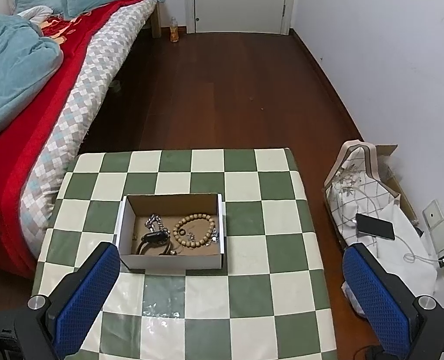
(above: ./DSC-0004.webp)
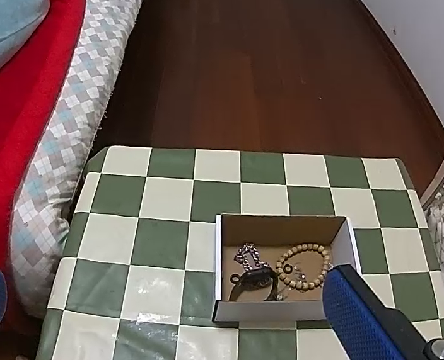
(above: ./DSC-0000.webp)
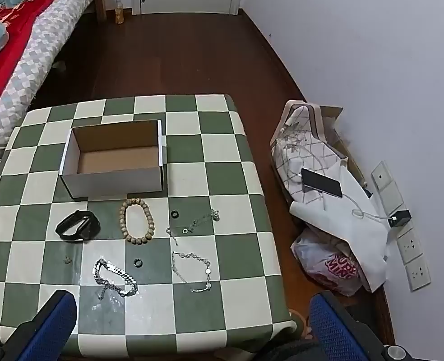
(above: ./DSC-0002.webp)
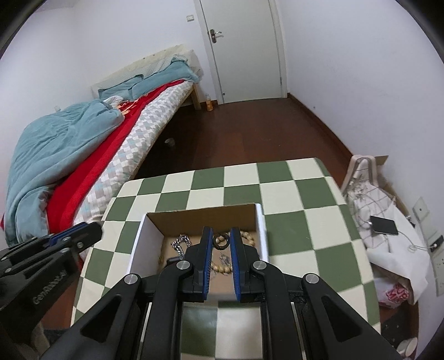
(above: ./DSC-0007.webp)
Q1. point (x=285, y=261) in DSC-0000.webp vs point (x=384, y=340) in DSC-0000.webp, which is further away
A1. point (x=285, y=261) in DSC-0000.webp

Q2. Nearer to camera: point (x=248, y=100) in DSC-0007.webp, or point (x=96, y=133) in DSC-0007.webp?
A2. point (x=96, y=133) in DSC-0007.webp

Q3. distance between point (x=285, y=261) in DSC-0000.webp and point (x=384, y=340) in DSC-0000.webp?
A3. 18.2 inches

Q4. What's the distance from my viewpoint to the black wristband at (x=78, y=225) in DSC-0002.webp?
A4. 17.1 inches

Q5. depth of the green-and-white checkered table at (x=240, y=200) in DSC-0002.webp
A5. 20.3 inches

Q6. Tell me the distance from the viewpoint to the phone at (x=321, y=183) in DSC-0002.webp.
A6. 34.9 inches

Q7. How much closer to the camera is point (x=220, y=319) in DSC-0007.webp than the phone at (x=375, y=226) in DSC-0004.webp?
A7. 23.1 inches

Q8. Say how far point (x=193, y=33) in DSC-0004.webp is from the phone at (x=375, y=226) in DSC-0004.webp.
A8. 84.3 inches

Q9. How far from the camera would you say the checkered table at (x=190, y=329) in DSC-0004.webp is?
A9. 15.6 inches

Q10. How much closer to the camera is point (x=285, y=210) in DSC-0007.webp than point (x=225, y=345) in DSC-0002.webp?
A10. 2.9 inches

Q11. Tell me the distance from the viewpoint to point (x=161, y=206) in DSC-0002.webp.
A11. 19.0 inches

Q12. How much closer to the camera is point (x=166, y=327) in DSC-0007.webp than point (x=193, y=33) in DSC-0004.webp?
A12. 82.8 inches

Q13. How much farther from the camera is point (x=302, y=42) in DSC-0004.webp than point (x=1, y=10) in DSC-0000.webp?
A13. 48.5 inches

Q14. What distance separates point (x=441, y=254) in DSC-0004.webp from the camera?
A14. 25.4 inches

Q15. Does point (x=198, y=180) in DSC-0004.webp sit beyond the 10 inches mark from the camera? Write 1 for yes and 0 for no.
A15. 1

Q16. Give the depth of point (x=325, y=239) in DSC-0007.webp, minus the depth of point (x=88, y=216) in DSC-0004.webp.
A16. -11.4 inches

